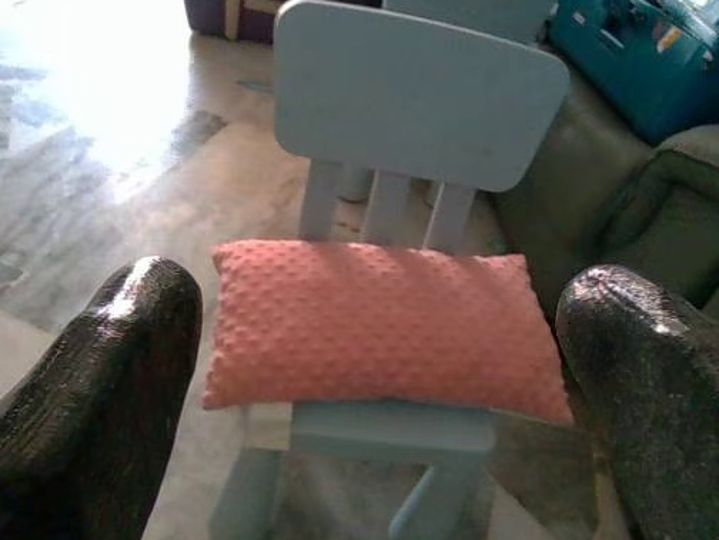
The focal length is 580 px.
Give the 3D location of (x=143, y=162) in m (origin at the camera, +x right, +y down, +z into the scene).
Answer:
(-0.533, -0.267, 1.400)

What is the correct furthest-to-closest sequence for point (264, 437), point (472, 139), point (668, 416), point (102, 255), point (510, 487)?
1. point (102, 255)
2. point (510, 487)
3. point (472, 139)
4. point (264, 437)
5. point (668, 416)

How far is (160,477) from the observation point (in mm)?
86

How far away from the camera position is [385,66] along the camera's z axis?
0.678 m

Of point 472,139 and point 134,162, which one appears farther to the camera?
point 134,162

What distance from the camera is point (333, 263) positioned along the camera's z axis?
0.732 meters

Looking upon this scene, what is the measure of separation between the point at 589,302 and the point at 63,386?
7.9 centimetres

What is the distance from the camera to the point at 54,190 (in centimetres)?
125.3

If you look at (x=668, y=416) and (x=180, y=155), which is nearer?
(x=668, y=416)

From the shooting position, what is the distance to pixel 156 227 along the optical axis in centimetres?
123.7

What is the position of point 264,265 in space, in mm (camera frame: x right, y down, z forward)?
(-118, -7, 716)

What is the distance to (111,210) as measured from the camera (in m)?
1.248

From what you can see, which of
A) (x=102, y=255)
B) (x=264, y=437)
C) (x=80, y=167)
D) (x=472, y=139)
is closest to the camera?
(x=264, y=437)

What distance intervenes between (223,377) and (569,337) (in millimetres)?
563

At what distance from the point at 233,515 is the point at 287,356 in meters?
0.290

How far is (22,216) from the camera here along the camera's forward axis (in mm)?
1172

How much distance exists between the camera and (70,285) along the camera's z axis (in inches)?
42.16

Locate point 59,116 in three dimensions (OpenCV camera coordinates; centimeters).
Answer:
(-78.1, -40.0, 146.3)

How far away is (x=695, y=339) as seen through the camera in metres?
0.076

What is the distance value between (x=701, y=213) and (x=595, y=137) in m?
0.274

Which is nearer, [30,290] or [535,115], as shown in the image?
[535,115]

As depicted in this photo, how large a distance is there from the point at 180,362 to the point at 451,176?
704 millimetres

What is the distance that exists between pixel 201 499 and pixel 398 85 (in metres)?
0.647
